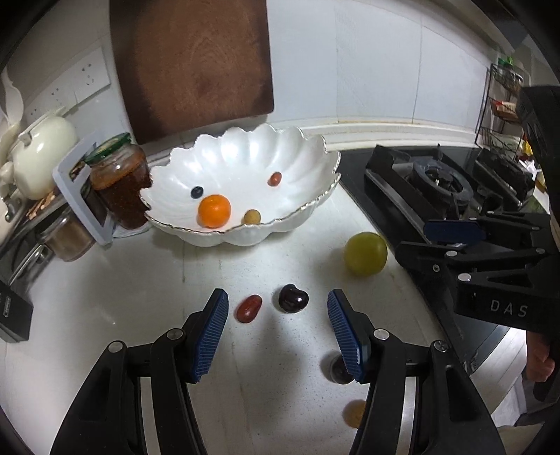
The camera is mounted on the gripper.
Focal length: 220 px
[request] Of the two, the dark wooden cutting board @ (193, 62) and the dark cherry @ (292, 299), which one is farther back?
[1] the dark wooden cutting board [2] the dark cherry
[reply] 1
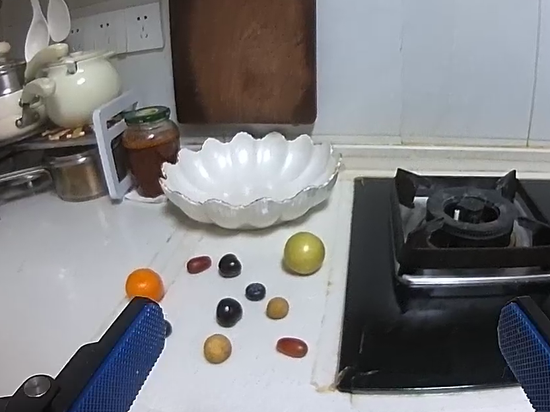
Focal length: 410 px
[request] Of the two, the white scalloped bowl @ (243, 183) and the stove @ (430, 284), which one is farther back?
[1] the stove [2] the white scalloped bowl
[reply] 2
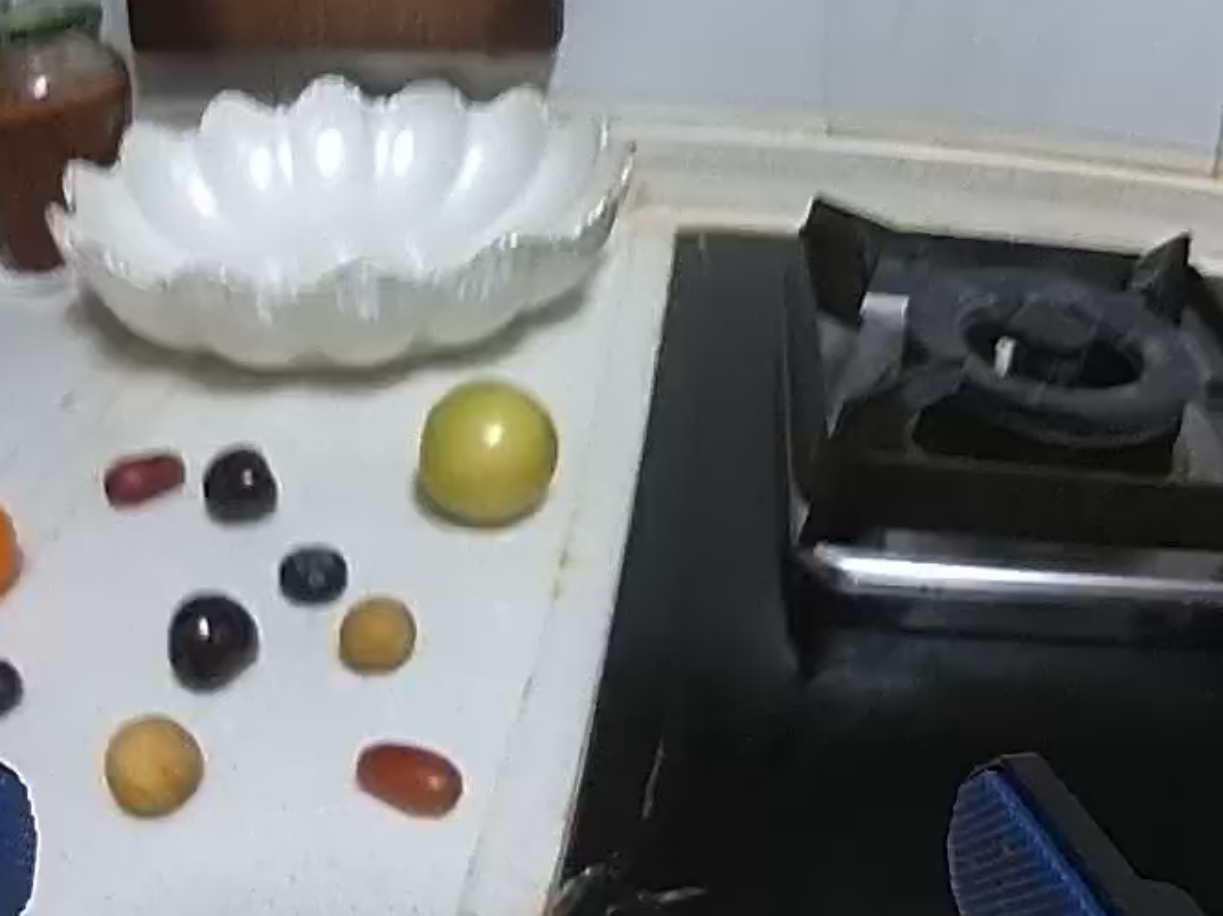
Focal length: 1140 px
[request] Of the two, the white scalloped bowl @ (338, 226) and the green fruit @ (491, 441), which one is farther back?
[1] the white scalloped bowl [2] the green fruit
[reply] 1
